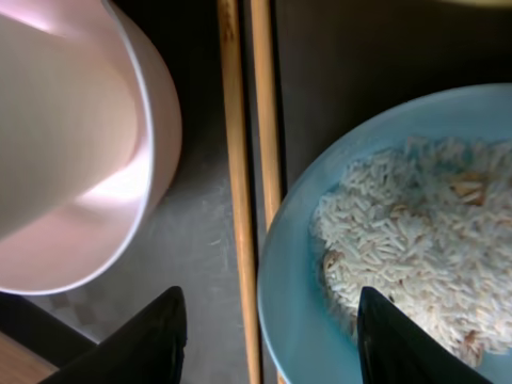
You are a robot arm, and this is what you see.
In this shot, the vertical image direction of the white cup at (34, 129) with respect to the wooden chopstick at (229, 28) is down.
the wooden chopstick at (229, 28) is the destination; in depth from the camera, the white cup at (34, 129) goes farther
Horizontal centring requires the white cup at (34, 129) to move toward the right.
